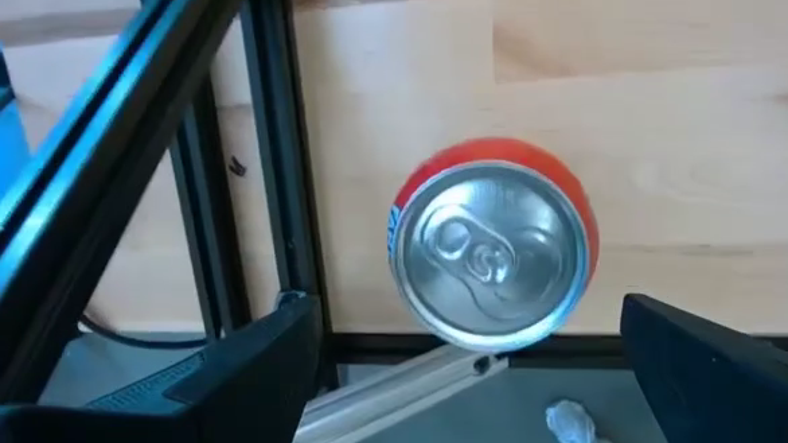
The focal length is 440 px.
(1) The round aluminium-topped can: how far above or below the gripper axis, as the wrist camera sees it, in m?
Solution: 0.018 meters up.
(2) find the forward offset of the round aluminium-topped can from the fingertips along the gripper's pointing direction
I need it in m.
Solution: 0.018 meters.
